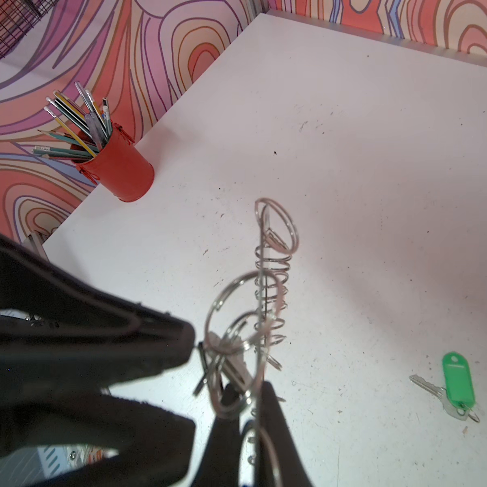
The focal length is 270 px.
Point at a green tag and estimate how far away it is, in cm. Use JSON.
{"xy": [459, 388], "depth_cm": 27.7}
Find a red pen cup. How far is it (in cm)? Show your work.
Location: (118, 168)
Opposite edges: (101, 150), (147, 190)
Span in pixels = √((147 − 101)² + (190 − 150)²) = 61 px
Actual span ≈ 10.6 cm
Distance = focal length × actual span ÷ span in pixels = 270 × 10.6 ÷ 61 = 46.9 cm
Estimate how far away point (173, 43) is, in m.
0.602
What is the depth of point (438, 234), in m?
0.342
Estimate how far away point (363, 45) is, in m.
0.508
